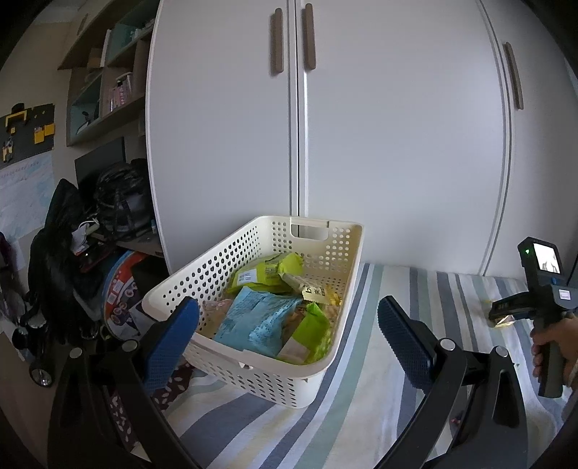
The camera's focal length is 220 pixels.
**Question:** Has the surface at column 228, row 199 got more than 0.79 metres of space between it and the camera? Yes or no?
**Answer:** no

